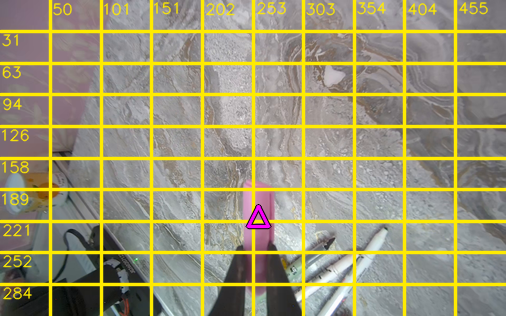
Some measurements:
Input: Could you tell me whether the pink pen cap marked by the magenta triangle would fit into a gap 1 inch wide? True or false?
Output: true
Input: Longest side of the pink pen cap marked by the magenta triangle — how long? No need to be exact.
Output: 2 inches
